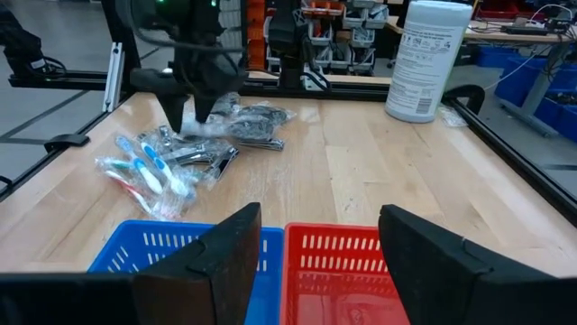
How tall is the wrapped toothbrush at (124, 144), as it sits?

Around 0.8 inches

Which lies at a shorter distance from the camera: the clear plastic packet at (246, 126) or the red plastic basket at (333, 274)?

The red plastic basket

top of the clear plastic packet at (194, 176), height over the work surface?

Around 0.7 inches

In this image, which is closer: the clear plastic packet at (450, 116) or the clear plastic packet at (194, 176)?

The clear plastic packet at (194, 176)

